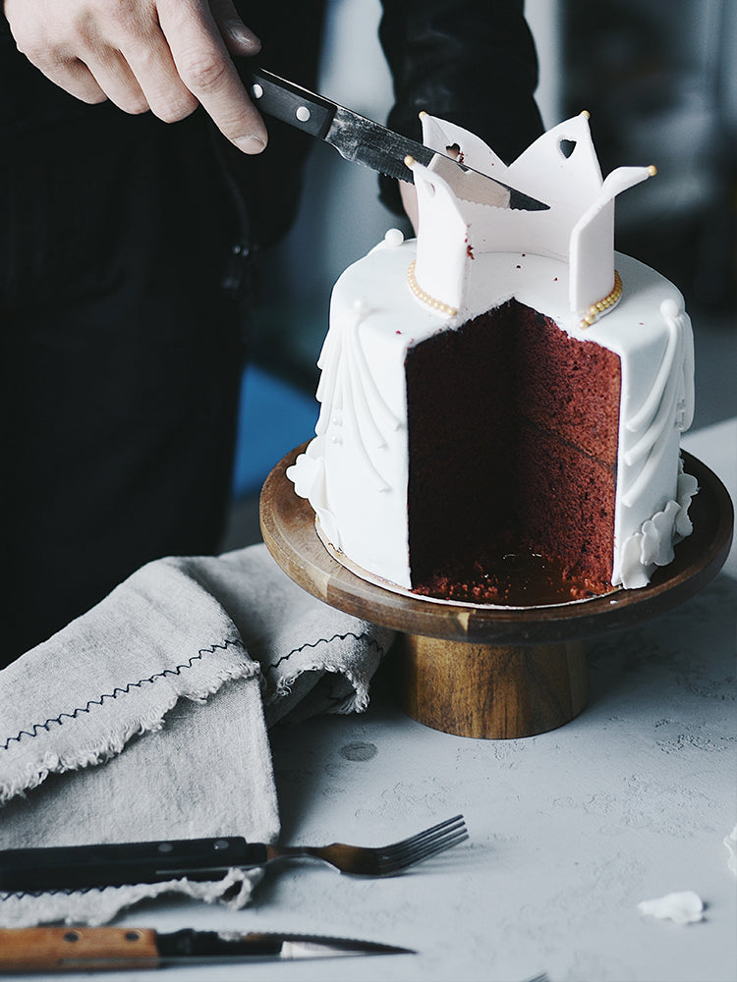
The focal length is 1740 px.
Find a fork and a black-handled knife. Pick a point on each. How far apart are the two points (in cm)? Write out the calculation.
Fork: at (380, 854), depth ~ 70.9 cm
Black-handled knife: at (374, 141), depth ~ 76.6 cm
Difference in the image plane ~ 30.3 cm
Depth difference = 76.6 - 70.9 = 5.7 cm
Straight-line distance = sqrt(difference in the image plane**2 + depth difference**2) = sqrt(30.3**2 + 5.7**2) = 30.8 cm
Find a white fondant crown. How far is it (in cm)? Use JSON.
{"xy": [520, 229], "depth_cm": 78.8}
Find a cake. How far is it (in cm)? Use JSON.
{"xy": [504, 389], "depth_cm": 80.4}
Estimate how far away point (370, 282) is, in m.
0.771
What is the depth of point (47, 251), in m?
1.004
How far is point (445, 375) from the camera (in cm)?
76.4
